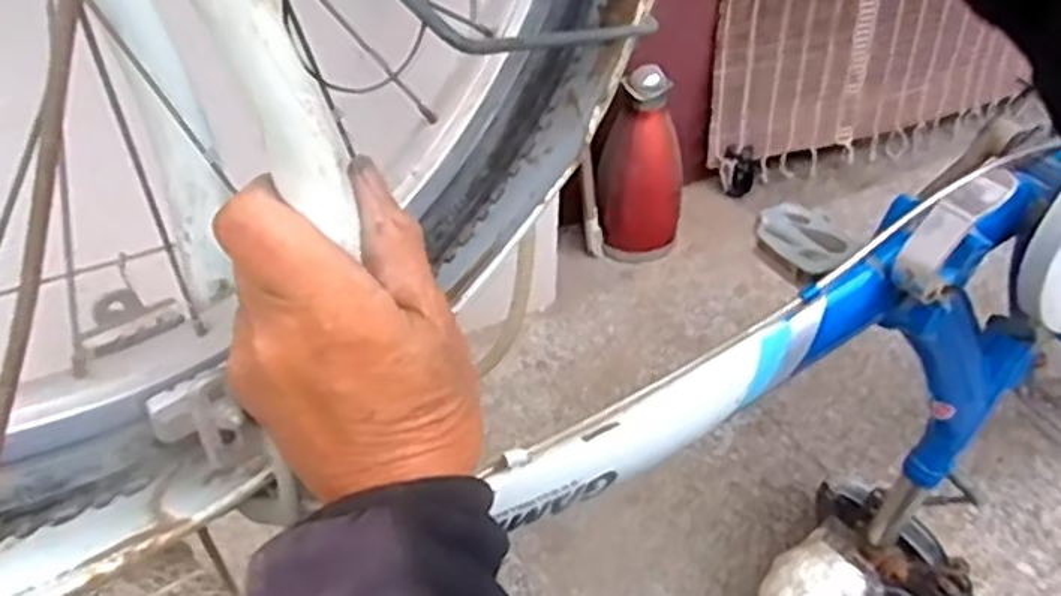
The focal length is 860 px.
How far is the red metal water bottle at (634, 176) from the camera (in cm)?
132.7
